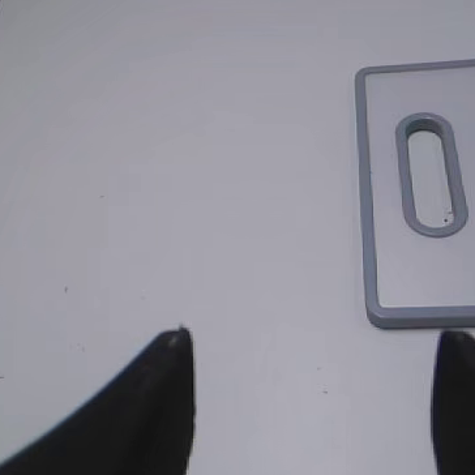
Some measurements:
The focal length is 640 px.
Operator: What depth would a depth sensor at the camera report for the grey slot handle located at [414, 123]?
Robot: About 0.466 m
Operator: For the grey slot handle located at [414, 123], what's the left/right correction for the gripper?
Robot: Right: 0.079 m
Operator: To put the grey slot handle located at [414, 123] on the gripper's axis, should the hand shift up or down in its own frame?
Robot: Down
